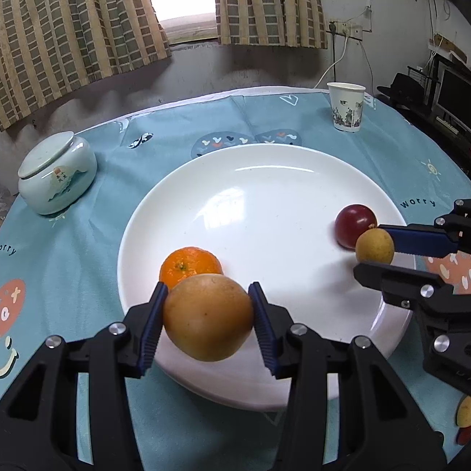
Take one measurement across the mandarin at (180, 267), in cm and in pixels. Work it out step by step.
Physical size ≈ 4.0 cm
Edges: (159, 274), (215, 256)
Size in the image = √((215 − 159)² + (274 − 256)²) = 59 px
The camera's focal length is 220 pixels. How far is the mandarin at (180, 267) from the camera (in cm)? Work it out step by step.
Distance = focal length × physical size / size in the image = 220 × 4.0 / 59 = 14.9 cm
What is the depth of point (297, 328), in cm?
7.5
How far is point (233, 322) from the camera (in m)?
0.091
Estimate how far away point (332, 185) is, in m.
0.209
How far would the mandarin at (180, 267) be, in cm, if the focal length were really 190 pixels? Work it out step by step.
Distance = focal length × physical size / size in the image = 190 × 4.0 / 59 = 12.9 cm
